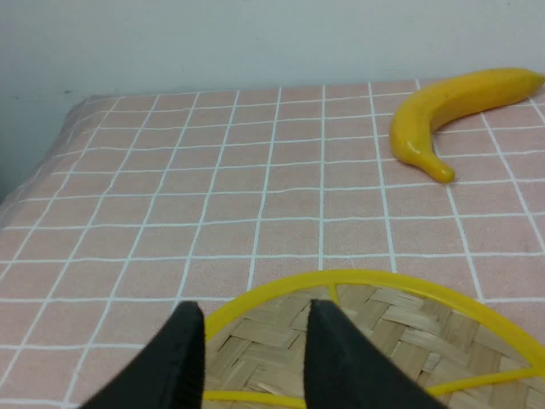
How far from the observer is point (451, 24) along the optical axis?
52.7 centimetres

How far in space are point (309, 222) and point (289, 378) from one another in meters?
0.14

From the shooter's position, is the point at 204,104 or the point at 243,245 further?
the point at 204,104

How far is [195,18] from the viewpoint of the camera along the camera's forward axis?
0.55 m

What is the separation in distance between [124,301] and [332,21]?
1.180 feet

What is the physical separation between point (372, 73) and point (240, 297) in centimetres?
34.6

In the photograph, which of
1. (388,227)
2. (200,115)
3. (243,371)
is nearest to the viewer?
(243,371)

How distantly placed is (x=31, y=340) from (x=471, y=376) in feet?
0.84

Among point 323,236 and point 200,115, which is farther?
point 200,115

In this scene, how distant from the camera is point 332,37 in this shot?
0.55m

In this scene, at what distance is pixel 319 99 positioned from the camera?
0.53 metres

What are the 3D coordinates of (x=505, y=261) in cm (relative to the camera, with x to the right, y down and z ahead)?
(14.9, 3.7, 33.9)

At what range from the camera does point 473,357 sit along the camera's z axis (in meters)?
0.27

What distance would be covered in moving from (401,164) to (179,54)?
289 millimetres

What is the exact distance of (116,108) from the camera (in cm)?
56.7

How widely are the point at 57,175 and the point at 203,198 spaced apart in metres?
0.15

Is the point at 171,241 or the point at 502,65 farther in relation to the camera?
the point at 502,65

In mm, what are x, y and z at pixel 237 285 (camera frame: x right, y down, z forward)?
(-24, 54, 339)

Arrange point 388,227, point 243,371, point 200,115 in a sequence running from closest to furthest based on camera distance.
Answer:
1. point 243,371
2. point 388,227
3. point 200,115

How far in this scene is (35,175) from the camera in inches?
18.59

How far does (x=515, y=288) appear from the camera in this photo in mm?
321

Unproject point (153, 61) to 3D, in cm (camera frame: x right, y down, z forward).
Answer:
(-13.6, -16.3, 58.2)

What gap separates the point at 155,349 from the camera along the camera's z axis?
3.56 inches
